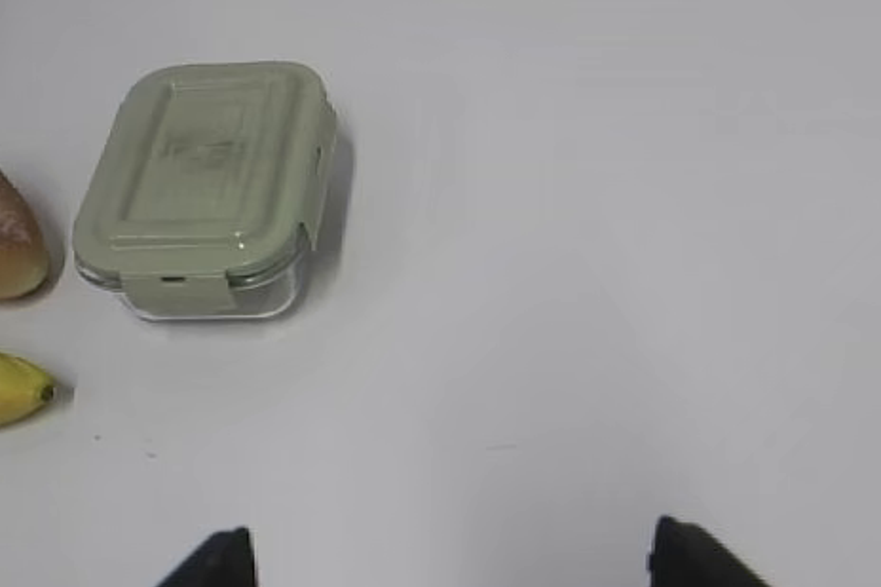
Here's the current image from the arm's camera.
Q: I'd like to know the width of the lunch box at (202, 181). Give it in centimetres. Just the number.
A: 10.7
